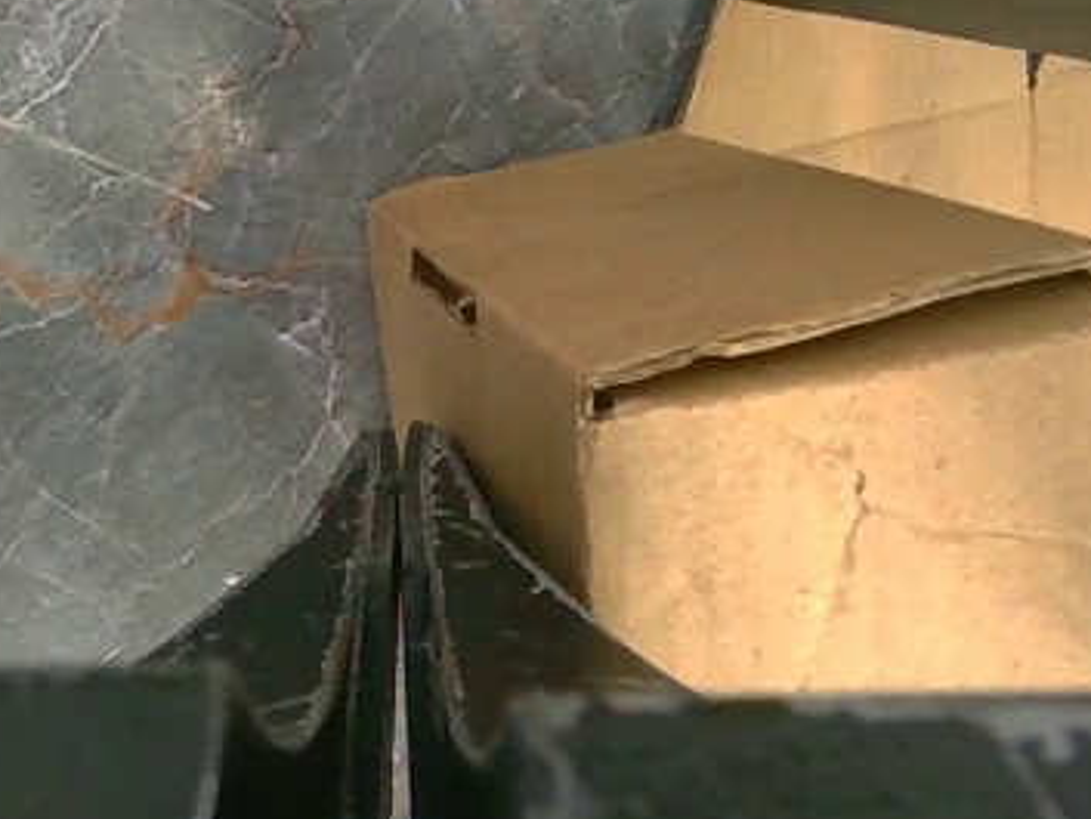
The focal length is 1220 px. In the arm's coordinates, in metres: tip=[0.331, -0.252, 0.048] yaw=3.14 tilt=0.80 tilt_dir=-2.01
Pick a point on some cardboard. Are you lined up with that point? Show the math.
Cardboard: at (798, 412)
Going straight down, the gripper lands at: (299, 393)
Error right in the image ~ 0.012 m
Error up in the image ~ 0.018 m
Image right, in the arm's axes = (cos(yaw), sin(yaw)) = (cos(3.14), sin(3.14)) = (-1.000, 0.002)
Image up, in the arm's axes = (-sin(yaw), cos(yaw)) = (-0.002, -1.000)
Move = error right * image right + error up * image up = 0.012 * (-1.000, 0.002) + 0.018 * (-0.002, -1.000) = (-0.012, -0.018) m
Goal = tip + move = (0.331, -0.252) + (-0.012, -0.018) = (0.319, -0.270) m
Distance to move = sqrt((-0.012)**2 + (-0.018)**2) = 0.022 m
Lined up (within 0.02 m)? 0.022 >= 0.02, so no
